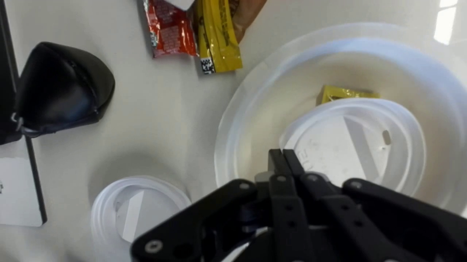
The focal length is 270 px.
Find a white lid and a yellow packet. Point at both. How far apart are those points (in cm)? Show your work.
White lid: pixel (328, 149), depth ≈ 19.9 cm
Yellow packet: pixel (344, 93), depth ≈ 18.7 cm
Gap across the image ≈ 4.0 cm
Depth gap = 19.9 − 18.7 = 1.2 cm
Total distance = √(gap across the image² + depth gap²) = √(4.0² + 1.2²) = 4.2 cm
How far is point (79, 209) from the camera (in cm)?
24.6
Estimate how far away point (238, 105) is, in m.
0.176
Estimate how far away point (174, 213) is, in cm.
22.8
